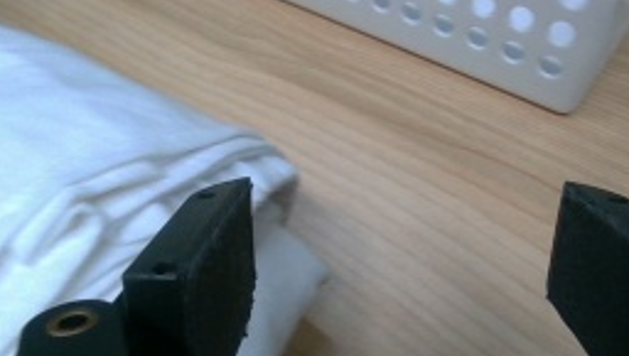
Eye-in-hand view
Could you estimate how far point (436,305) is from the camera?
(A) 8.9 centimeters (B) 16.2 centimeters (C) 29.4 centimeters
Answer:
(B) 16.2 centimeters
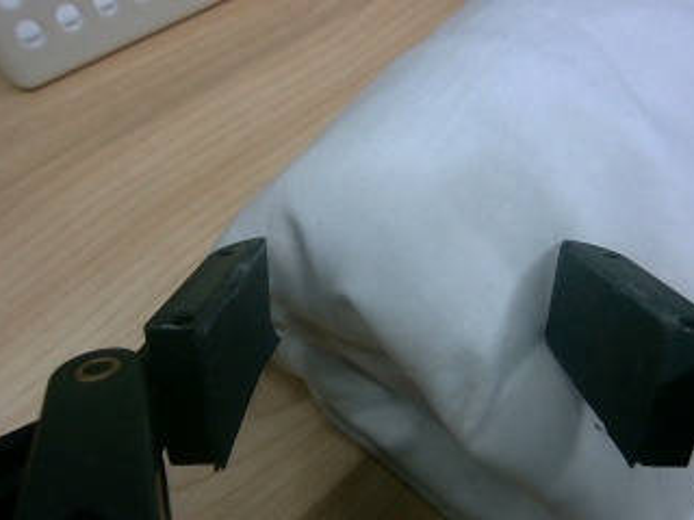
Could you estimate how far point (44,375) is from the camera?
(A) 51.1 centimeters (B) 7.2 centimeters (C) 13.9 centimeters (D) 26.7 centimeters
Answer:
(C) 13.9 centimeters
